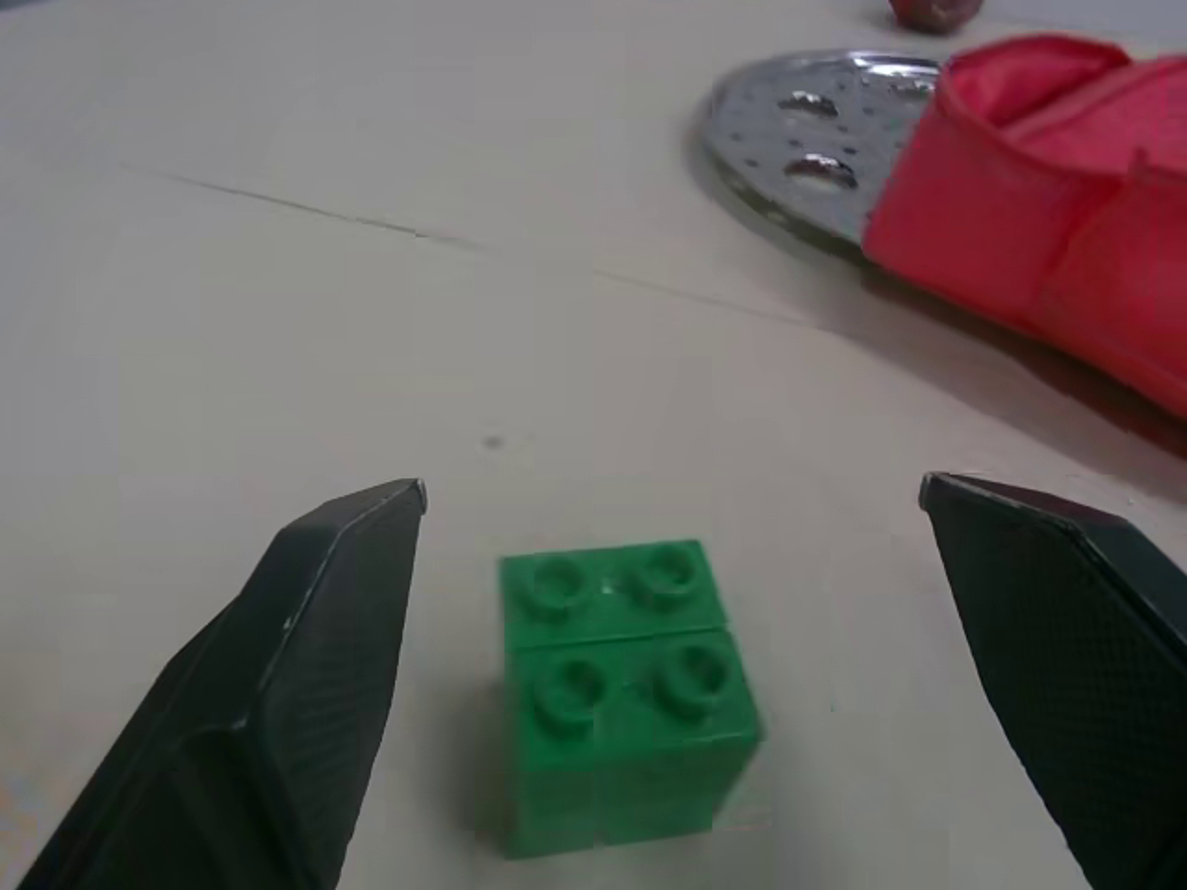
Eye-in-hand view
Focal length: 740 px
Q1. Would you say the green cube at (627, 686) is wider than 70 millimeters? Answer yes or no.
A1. No.

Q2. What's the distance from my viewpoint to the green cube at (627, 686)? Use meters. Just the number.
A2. 0.099

